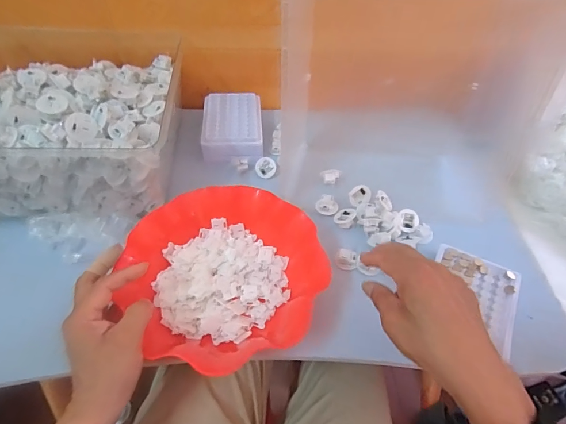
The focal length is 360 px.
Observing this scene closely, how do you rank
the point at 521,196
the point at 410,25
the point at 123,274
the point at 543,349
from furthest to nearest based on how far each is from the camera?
the point at 521,196
the point at 410,25
the point at 543,349
the point at 123,274

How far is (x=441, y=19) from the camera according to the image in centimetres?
51.0

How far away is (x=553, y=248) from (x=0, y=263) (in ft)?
2.729

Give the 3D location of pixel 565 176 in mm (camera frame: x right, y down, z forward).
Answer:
(450, -56, 567)

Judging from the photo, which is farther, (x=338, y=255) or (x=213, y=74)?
(x=213, y=74)

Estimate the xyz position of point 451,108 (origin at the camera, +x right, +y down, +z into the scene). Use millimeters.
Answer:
(256, -158, 542)

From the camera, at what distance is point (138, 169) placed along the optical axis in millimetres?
428

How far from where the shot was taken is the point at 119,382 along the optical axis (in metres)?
0.308

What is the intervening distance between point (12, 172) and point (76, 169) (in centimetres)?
7.1

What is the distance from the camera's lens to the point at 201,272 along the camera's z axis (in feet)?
1.410

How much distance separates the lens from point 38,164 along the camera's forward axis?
1.339 ft

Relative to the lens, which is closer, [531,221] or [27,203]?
[27,203]

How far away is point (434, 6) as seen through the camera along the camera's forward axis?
0.507m

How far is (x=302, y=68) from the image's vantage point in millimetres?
527

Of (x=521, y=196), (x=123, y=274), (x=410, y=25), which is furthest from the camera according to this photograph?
(x=521, y=196)

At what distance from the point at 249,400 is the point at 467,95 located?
52.5 centimetres

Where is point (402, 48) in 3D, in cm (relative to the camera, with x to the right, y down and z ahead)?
(18.3, -24.9, 54.2)

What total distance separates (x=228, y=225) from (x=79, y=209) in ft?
0.652

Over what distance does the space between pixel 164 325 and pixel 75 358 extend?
88mm

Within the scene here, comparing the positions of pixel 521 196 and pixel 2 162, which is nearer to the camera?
pixel 2 162

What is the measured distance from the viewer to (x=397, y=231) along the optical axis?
48.0cm

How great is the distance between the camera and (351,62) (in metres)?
0.565

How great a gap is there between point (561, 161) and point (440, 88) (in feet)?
0.798
